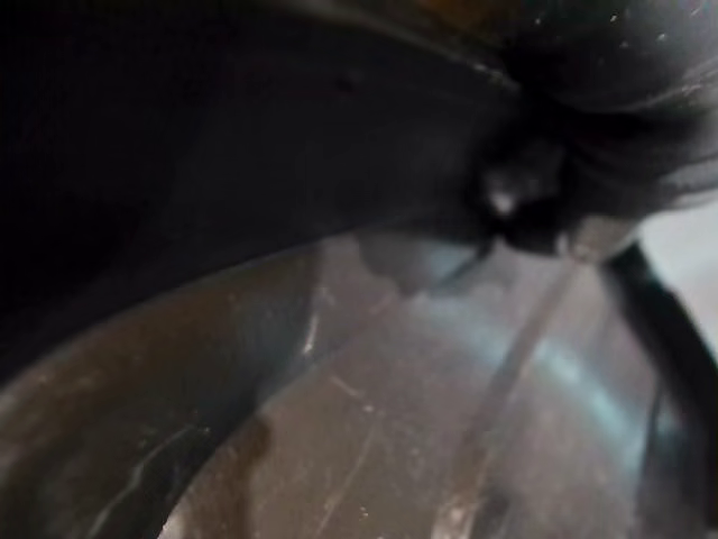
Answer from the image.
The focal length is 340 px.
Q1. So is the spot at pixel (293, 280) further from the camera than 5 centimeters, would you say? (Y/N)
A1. Y.

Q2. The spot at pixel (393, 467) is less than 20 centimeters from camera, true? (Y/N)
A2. Y.

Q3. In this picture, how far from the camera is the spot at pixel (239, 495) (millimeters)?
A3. 68 millimeters.

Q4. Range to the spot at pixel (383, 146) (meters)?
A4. 0.076 meters.

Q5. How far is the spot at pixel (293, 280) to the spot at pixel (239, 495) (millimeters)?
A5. 45 millimeters.

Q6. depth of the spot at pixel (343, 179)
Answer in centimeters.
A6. 7.4 centimeters.

